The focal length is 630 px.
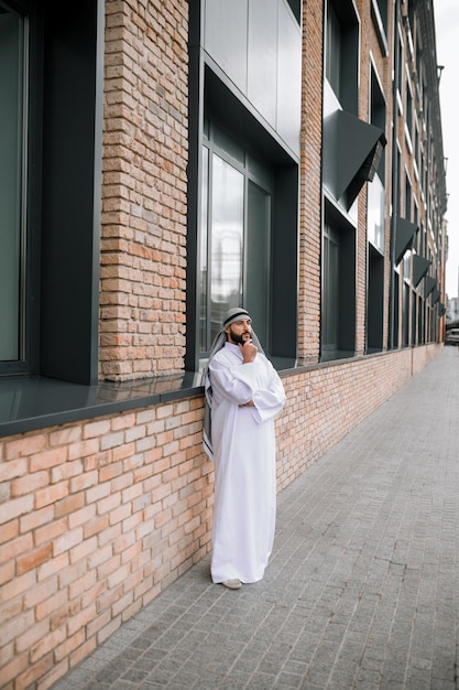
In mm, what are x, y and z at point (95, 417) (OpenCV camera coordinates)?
(-673, 361, 3176)

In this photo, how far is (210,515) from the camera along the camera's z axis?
4812mm

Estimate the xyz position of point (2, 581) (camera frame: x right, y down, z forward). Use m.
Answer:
(-0.94, 0.98, 2.62)

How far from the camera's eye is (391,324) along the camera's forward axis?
19.2m

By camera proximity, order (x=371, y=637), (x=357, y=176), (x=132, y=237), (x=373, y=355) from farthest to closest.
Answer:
(x=373, y=355) → (x=357, y=176) → (x=132, y=237) → (x=371, y=637)

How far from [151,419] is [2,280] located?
1.25 meters

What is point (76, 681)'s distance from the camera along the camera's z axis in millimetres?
3020

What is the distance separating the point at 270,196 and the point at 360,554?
5174 mm

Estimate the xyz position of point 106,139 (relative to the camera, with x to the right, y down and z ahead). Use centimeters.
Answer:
(-80, -133, 409)

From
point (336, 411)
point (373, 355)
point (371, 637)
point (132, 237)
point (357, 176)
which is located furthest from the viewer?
point (373, 355)

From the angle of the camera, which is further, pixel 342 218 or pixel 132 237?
pixel 342 218

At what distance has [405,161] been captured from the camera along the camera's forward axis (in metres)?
24.1

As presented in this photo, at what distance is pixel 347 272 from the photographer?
1344 centimetres

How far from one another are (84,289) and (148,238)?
703mm

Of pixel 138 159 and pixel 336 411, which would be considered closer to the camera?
pixel 138 159

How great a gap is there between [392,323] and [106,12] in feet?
53.8

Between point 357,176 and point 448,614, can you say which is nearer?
point 448,614

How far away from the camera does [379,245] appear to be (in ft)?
55.6

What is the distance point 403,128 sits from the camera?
2255 centimetres

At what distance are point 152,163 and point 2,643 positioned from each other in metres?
3.13

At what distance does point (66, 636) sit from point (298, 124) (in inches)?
282

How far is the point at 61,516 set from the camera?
118 inches

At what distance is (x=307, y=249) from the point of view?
29.1 ft
